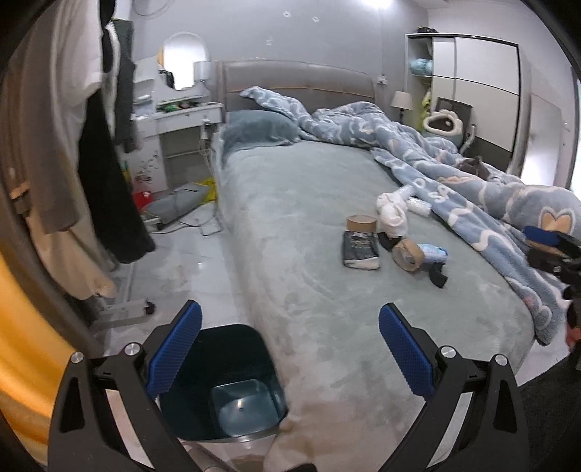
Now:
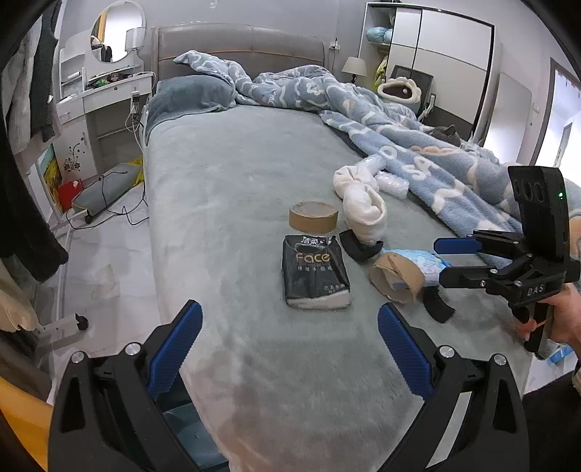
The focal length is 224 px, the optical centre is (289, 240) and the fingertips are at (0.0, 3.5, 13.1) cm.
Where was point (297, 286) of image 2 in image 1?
[350, 254]
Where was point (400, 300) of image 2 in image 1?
[410, 269]
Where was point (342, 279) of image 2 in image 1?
[375, 253]
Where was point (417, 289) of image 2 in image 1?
[419, 260]
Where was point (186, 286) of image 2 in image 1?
[281, 257]
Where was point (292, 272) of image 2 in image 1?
[348, 248]
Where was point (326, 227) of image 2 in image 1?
[369, 229]
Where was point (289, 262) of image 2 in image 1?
[346, 244]
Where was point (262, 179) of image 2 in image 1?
[328, 200]
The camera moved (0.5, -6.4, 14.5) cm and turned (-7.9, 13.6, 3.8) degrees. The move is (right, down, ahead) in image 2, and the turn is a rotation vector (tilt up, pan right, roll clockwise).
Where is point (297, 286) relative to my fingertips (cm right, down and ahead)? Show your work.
Same point in image 1: (350, 254)
Lens distortion: small
With the camera's turn undone = (350, 254) rotated by (7.9, -13.6, -3.8) degrees = (295, 221)
Parallax in y = 221 - 286 = -65 px
Pixels from centre = 221 - 240 = -19 px
Depth = (focal length * move down - pixels from centre * move ahead) / parallax = (224 * (-6.4) - (-19) * 14.5) / (-65) = (-1433.6 - (-275.5)) / (-65) = -1158.1 / (-65) = 17.8 cm
Right of the camera = (x - centre x) * depth / focal length = (297 - 289) * 17.8 / 224 = 0.6 cm
Down from the camera = (y - centre y) * depth / focal length = (286 - 240) * 17.8 / 224 = 3.7 cm
Offset = (right, down, depth) - fingertips = (0.6, 3.7, 17.8) - (0.0, 3.5, 13.1) = (0.6, 0.2, 4.7) cm
Between the fingers? no
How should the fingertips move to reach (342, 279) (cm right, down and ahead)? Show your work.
Same point in image 1: (375, 253)
Lens distortion: small
With the camera's turn undone = (375, 253) rotated by (7.9, -13.6, -3.8) degrees = (318, 218)
Parallax in y = 218 - 279 = -61 px
Pixels from centre = 218 - 240 = -22 px
Depth = (focal length * move down - pixels from centre * move ahead) / parallax = (224 * (-6.4) - (-22) * 14.5) / (-61) = (-1433.6 - (-319)) / (-61) = -1114.6 / (-61) = 18.3 cm
Right of the camera ~ 4.5 cm
Down from the camera ~ 3.2 cm
Offset = (right, down, depth) - fingertips = (4.5, 3.2, 18.3) - (0.0, 3.5, 13.1) = (4.5, -0.3, 5.2) cm
Between the fingers? no
